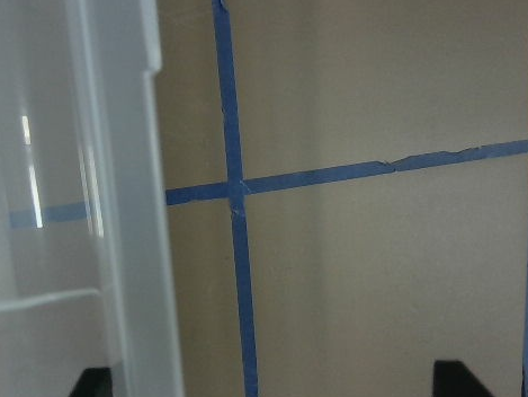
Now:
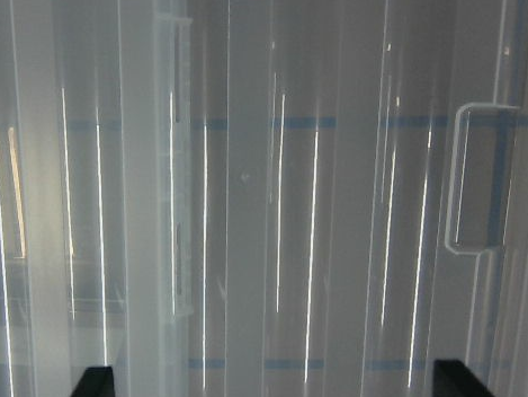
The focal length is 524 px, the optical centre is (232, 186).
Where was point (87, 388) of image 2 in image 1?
on the gripper
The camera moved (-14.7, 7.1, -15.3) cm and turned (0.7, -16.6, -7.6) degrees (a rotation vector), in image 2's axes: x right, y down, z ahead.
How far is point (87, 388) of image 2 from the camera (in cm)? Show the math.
In image 1: it moves with the camera, so can't triangulate
Depth ≈ 13.1 cm
